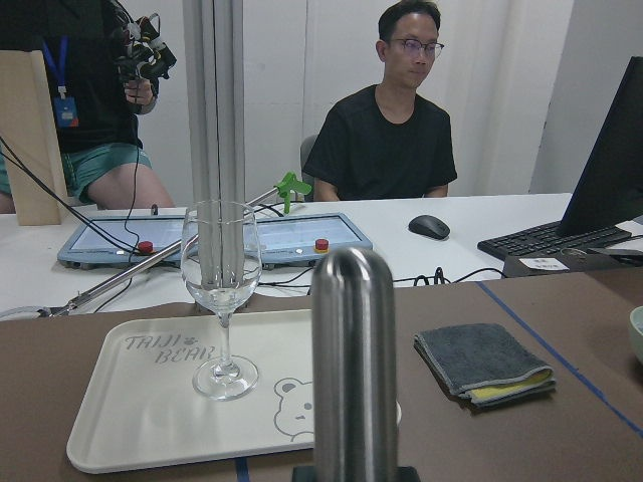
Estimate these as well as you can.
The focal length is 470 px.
**Question:** Depth reading at the spot at (64, 235) in inches?
**Answer:** Looks like 43.1 inches.

**Question:** Depth reading at the spot at (599, 258) in inches?
**Answer:** Looks like 37.7 inches.

**Question:** Depth reading at the spot at (2, 68) in inches?
**Answer:** Looks like 39.2 inches.

**Question:** Depth reading at the spot at (474, 254) in inches?
**Answer:** Looks like 43.2 inches.

**Question:** Depth reading at the spot at (247, 409) in inches?
**Answer:** Looks like 18.5 inches.

**Question:** Depth reading at the spot at (130, 313) in inches?
**Answer:** Looks like 24.4 inches.

